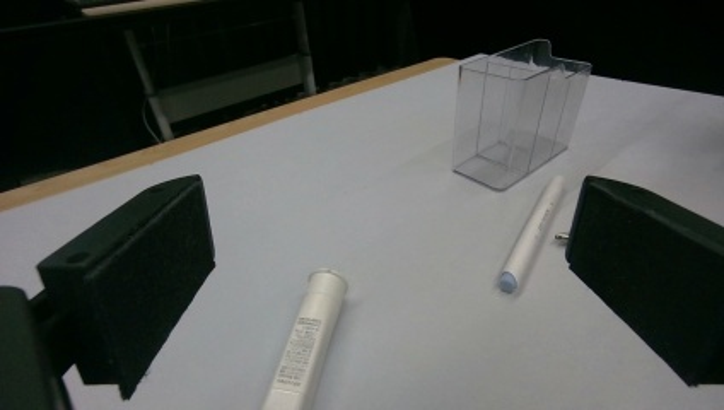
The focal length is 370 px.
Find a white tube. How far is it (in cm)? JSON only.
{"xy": [292, 388], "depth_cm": 18.2}
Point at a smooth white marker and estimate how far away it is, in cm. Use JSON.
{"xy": [516, 269], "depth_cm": 24.4}
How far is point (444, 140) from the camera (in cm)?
42.9
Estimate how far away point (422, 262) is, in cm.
27.4
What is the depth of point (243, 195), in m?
0.366
